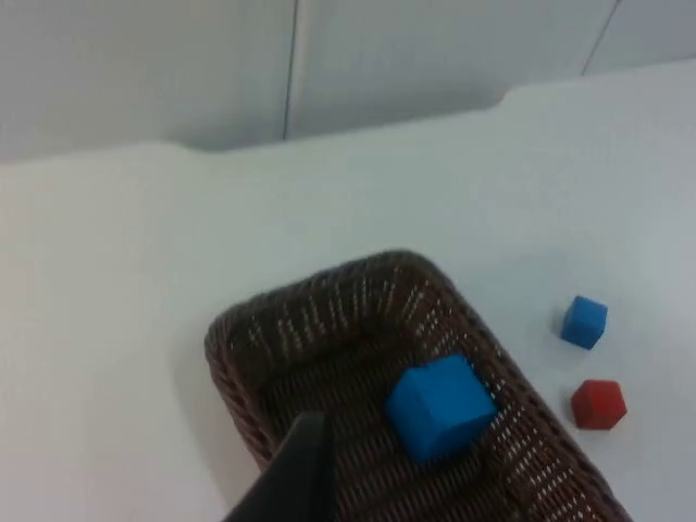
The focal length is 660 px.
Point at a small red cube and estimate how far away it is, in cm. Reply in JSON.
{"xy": [598, 402], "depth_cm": 52.0}
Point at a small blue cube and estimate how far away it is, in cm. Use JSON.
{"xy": [440, 408], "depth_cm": 45.2}
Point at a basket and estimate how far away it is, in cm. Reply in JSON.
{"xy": [324, 343], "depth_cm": 52.7}
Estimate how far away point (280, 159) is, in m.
0.680
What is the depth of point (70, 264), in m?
0.560
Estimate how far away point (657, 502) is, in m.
0.505
